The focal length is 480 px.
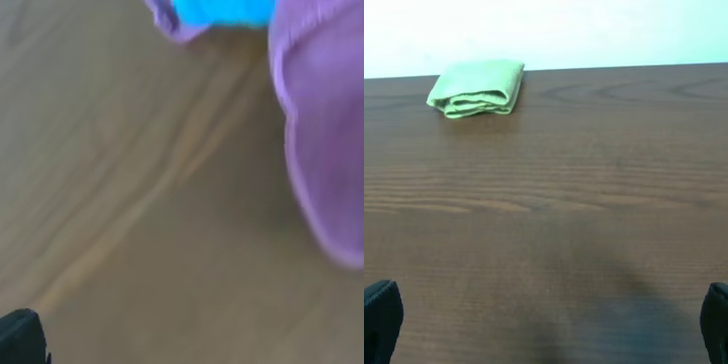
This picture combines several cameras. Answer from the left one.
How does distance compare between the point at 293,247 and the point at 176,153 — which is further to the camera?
the point at 176,153

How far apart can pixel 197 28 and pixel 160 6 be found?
33 mm

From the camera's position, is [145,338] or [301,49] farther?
[145,338]

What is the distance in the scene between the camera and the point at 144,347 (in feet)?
0.88

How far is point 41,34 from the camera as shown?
431 millimetres

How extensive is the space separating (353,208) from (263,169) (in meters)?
0.07

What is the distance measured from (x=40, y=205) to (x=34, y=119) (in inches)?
3.05

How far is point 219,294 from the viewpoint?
249mm

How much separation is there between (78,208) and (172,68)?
113mm

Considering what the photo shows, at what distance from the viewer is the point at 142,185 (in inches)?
12.02

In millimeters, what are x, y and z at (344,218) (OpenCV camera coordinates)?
(69, 15, 195)

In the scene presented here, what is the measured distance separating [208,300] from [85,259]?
0.322 ft

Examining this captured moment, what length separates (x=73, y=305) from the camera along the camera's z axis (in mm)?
309

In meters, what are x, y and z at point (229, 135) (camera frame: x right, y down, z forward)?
(0.028, -0.027, 0.276)

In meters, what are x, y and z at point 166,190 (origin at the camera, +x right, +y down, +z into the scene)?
(-0.008, 0.005, 0.292)

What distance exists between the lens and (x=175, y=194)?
287 mm

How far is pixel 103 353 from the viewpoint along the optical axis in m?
0.28

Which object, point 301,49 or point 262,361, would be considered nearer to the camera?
point 301,49

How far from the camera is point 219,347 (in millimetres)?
240

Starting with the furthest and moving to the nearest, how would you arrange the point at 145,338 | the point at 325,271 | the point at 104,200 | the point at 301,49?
1. the point at 104,200
2. the point at 145,338
3. the point at 325,271
4. the point at 301,49

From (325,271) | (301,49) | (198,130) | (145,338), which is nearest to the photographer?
(301,49)

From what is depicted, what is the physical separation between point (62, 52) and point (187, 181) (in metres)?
0.19

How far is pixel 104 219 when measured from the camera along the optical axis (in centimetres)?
31.6
